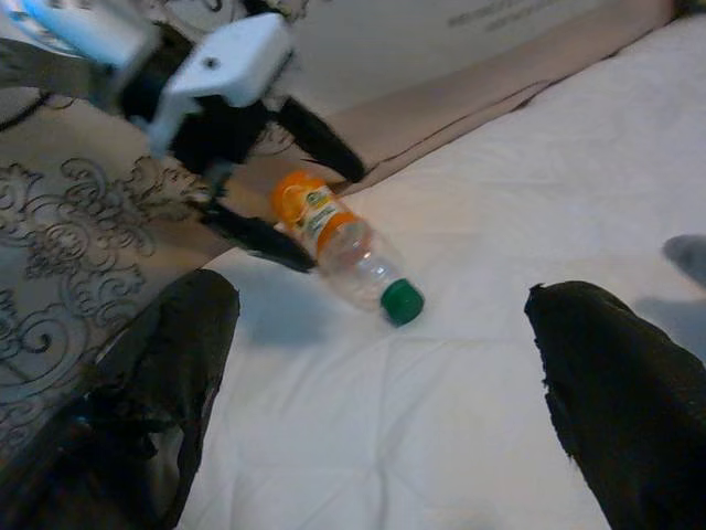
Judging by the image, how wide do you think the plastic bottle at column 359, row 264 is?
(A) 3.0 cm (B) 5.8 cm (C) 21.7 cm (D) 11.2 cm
(B) 5.8 cm
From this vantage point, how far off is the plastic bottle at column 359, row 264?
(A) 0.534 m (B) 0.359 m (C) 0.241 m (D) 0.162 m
(B) 0.359 m
